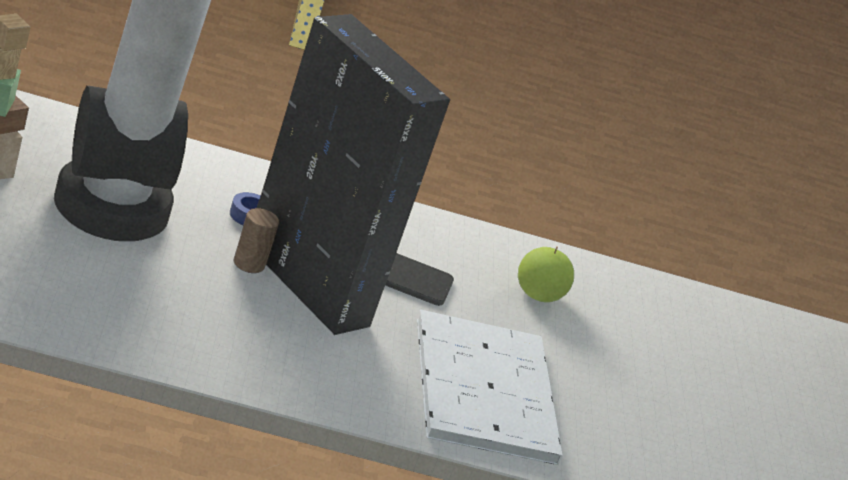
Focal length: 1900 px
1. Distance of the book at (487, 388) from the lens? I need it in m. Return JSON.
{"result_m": 2.16}
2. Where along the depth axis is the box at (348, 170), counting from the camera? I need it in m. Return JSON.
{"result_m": 2.12}
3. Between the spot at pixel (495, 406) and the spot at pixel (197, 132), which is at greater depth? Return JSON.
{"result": "spot at pixel (197, 132)"}
